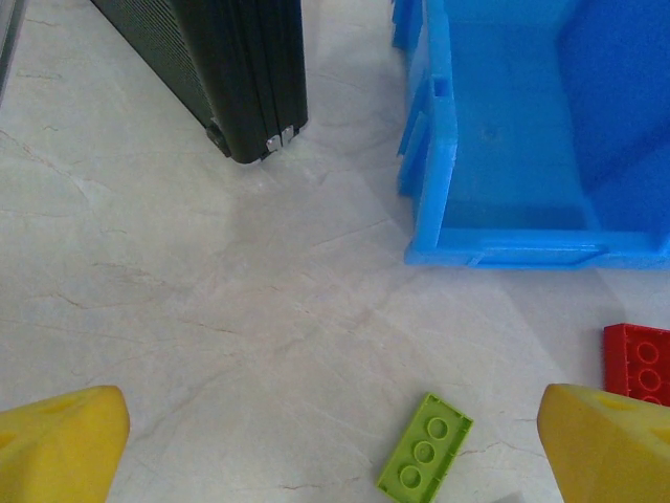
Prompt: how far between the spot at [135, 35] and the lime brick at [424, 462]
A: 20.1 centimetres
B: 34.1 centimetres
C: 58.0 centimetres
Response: B: 34.1 centimetres

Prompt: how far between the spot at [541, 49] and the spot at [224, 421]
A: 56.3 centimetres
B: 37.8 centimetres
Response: B: 37.8 centimetres

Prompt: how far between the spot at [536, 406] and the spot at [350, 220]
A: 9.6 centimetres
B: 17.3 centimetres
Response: B: 17.3 centimetres

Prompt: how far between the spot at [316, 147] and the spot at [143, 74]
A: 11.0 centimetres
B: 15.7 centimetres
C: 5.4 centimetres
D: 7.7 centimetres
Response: B: 15.7 centimetres

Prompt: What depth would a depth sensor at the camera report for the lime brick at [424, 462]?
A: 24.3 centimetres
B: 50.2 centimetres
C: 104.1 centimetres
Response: A: 24.3 centimetres

